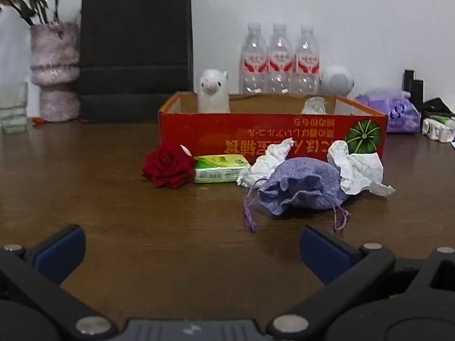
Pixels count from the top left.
Input: how wide the dark red fabric rose is?
Options: 18.7 centimetres | 10.3 centimetres | 5.7 centimetres | 33.8 centimetres
Output: 5.7 centimetres
Input: Which lies at a shorter distance from the camera: the dark red fabric rose or the white plush alpaca?
Options: the white plush alpaca | the dark red fabric rose
Output: the dark red fabric rose
Input: Quick one: depth of the brown wooden table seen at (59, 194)?
Options: 10.1 centimetres | 19.0 centimetres | 35.7 centimetres
Output: 35.7 centimetres
